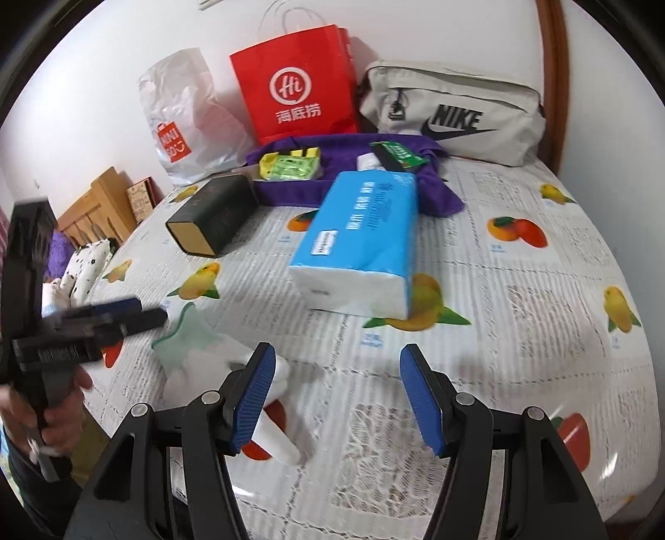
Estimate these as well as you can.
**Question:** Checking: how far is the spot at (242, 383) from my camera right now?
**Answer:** Close to 8.3 centimeters.

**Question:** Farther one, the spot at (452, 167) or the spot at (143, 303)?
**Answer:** The spot at (452, 167), it's more distant.

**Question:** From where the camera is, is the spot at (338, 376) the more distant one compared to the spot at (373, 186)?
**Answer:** No.

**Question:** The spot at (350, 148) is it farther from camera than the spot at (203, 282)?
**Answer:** Yes.

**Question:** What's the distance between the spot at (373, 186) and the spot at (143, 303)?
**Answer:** ~32.3 centimeters

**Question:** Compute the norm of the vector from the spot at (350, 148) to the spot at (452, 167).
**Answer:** Roughly 19.7 centimeters in a straight line.

